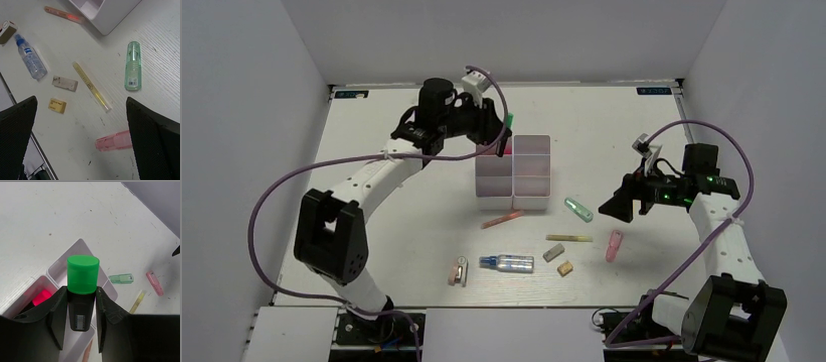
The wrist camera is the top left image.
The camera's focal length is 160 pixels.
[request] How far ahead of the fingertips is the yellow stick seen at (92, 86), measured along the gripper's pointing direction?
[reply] 10.5 cm.
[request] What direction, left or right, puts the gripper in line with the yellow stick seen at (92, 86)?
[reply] Right.
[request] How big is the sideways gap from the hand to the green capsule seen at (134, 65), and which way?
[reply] 8.2 cm right.
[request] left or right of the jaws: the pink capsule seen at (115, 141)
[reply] Right.
